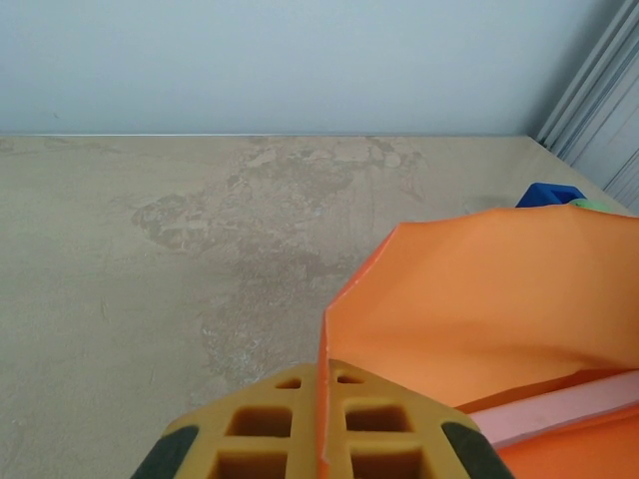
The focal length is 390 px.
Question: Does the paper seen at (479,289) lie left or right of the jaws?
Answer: right

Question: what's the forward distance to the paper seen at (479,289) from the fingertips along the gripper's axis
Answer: 0.9 in

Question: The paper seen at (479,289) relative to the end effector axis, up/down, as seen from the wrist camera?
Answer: up by 0.4 in

